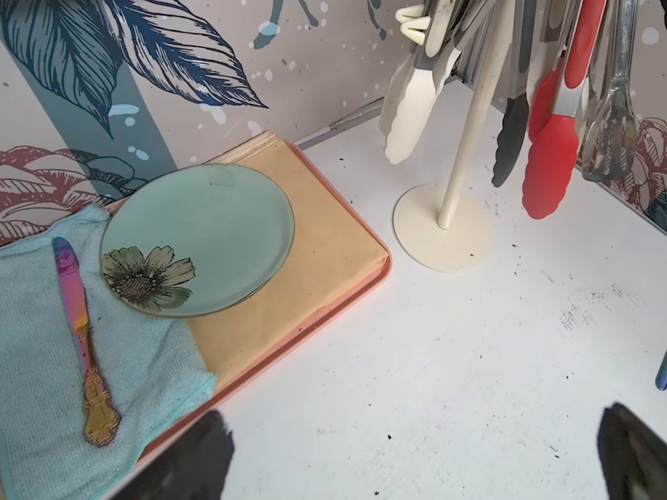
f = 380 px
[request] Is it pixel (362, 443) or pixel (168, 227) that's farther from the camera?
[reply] Pixel (168, 227) lies farther out.
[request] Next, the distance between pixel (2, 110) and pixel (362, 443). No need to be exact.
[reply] ~44 cm
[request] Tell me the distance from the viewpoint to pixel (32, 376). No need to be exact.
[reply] About 41 cm from the camera.
